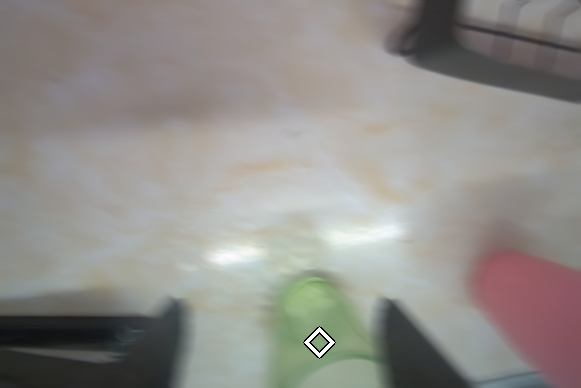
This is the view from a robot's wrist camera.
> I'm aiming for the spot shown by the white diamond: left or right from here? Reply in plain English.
From what I can see, right.
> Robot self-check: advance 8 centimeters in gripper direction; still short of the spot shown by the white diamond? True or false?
false
